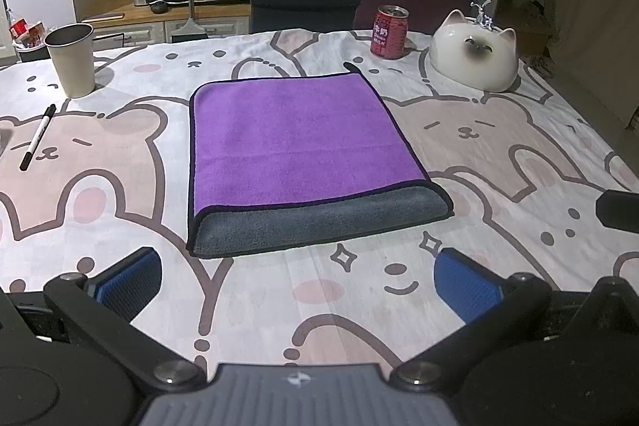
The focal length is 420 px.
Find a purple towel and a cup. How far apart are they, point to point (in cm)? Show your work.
Purple towel: at (299, 139), depth ≈ 55.0 cm
Cup: at (72, 58), depth ≈ 55.1 cm
Offset in the image plane ≈ 36.7 cm
Depth offset = 55.1 - 55.0 = 0.1 cm
Distance = √(offset in the image plane² + depth offset²) = √(36.7² + 0.1²) = 36.7 cm
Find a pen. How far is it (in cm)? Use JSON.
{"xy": [39, 136], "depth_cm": 51.5}
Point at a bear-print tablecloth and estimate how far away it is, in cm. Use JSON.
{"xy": [77, 194], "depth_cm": 44.7}
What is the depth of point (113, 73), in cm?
65.8
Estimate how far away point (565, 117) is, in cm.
65.6
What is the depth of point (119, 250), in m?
0.395
